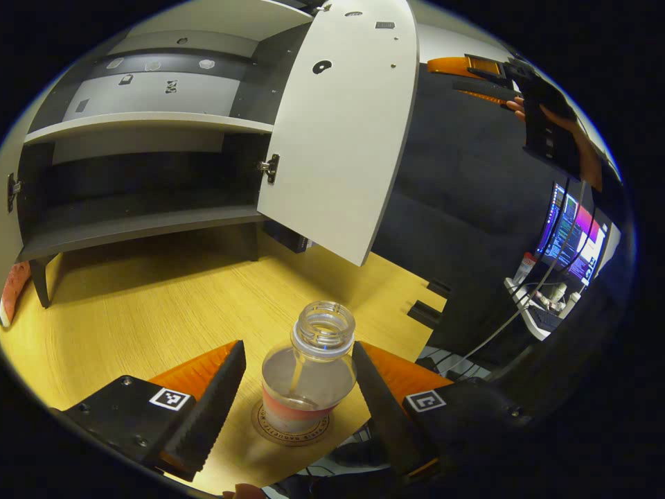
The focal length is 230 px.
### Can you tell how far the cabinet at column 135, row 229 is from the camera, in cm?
21.2 centimetres

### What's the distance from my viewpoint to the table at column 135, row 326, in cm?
19.6 centimetres

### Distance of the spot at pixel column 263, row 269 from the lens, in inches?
16.7 inches

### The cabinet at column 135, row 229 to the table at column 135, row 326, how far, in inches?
6.1 inches

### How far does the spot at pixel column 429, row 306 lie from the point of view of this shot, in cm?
41.8 centimetres

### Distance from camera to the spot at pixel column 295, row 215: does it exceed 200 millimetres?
yes

